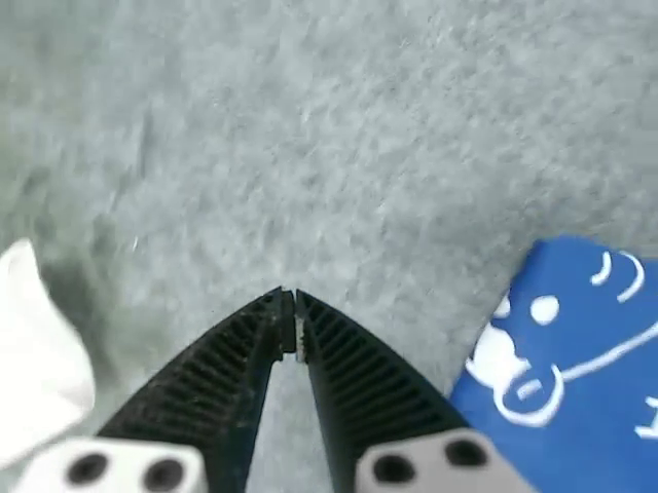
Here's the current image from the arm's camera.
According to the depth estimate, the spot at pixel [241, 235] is 17.9 centimeters from the camera.
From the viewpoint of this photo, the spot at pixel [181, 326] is 18.9 centimeters away.
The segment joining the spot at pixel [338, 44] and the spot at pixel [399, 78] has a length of 2.4 centimeters.
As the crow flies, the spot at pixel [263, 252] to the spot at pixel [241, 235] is 1.1 centimeters.
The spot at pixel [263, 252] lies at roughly 18.1 centimeters from the camera.
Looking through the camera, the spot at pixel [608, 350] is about 17.8 centimeters away.
